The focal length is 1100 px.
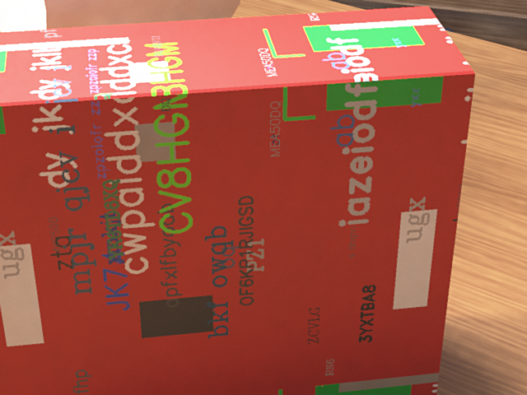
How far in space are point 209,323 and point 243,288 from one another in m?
0.020

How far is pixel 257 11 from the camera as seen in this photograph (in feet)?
2.613

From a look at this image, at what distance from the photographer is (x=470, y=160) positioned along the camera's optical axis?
2.044ft

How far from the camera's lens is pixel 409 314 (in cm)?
43.1

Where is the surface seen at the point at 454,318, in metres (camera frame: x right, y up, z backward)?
(0.088, -0.056, -0.505)

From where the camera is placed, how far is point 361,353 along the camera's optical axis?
43.8 centimetres

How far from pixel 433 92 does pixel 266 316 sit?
109 millimetres

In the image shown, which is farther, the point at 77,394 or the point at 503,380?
the point at 503,380

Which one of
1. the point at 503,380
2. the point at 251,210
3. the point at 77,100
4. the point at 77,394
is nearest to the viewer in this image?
the point at 77,100

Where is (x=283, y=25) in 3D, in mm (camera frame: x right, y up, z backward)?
(7, 64, -406)

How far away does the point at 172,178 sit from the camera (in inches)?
14.97

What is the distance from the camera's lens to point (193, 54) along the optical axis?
386 mm

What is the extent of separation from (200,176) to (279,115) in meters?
0.035

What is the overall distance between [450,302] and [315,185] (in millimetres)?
152

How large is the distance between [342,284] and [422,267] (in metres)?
0.032

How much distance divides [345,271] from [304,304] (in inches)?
0.82

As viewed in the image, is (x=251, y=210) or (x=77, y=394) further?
(x=77, y=394)

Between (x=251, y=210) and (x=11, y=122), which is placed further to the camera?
(x=251, y=210)

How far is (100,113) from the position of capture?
362mm

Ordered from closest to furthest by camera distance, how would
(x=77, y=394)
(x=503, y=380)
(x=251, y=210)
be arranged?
(x=251, y=210)
(x=77, y=394)
(x=503, y=380)

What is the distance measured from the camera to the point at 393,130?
383 millimetres

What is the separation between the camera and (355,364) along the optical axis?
17.37 inches

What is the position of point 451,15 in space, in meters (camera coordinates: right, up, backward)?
(0.447, 0.433, -2.607)
